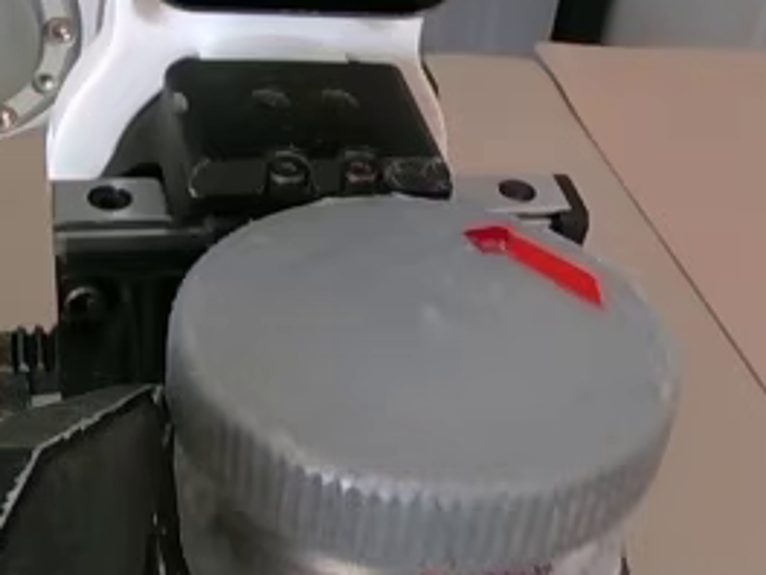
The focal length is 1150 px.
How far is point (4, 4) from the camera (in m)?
0.208
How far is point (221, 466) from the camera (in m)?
0.097
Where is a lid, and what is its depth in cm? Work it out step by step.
Location: (419, 381)
Edge pixels: (169, 384), (674, 384)
Size in pixels = 674 − 169 = 505 px
Actual size ≈ 4.6 cm
Distance from the camera = focal length × actual size / size in pixels = 1150 × 4.6 / 505 = 10.5 cm
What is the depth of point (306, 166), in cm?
14.5
